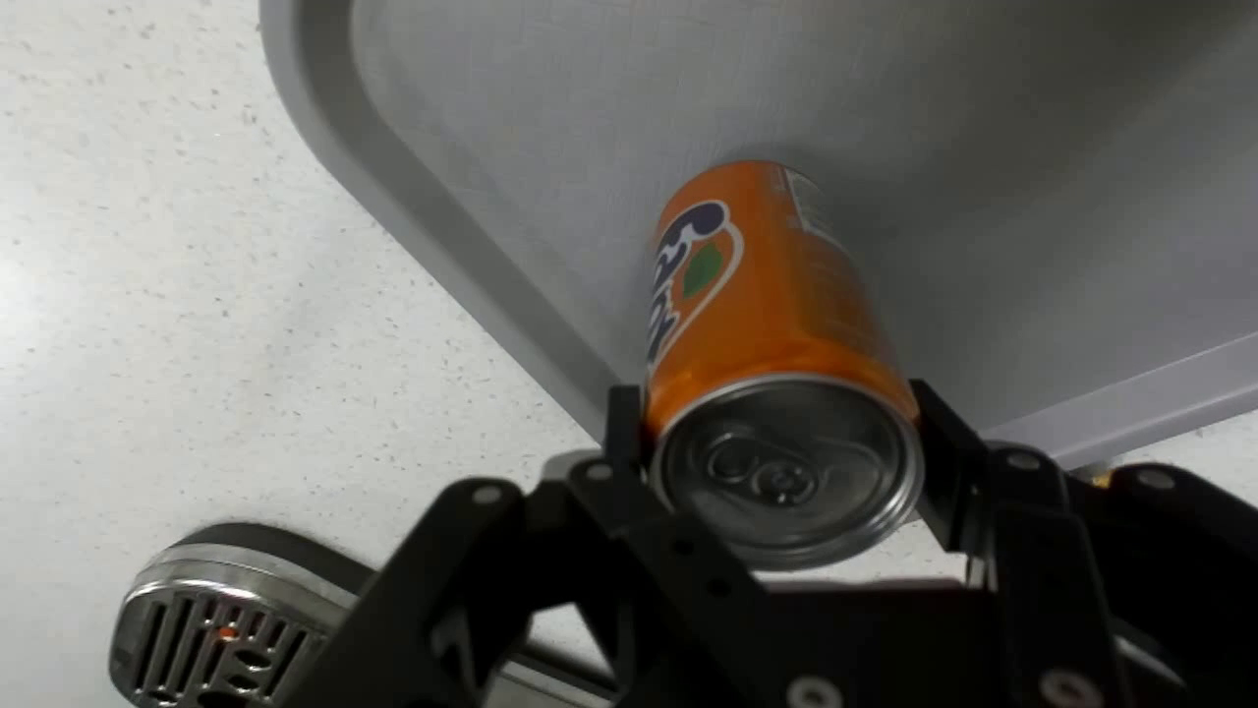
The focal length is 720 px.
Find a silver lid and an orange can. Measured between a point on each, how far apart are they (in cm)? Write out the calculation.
Silver lid: pixel (788, 458), depth ≈ 14.8 cm
Orange can: pixel (779, 396), depth ≈ 14.1 cm
Gap across the image ≈ 1.4 cm
Depth gap = 14.8 − 14.1 = 0.7 cm
Straight-line distance = √(gap across the image² + depth gap²) = √(1.4² + 0.7²) = 1.6 cm
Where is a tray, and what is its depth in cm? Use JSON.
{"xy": [1019, 134], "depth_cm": 21.8}
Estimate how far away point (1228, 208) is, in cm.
22.6
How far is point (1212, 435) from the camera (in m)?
0.285
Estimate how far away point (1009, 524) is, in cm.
9.4
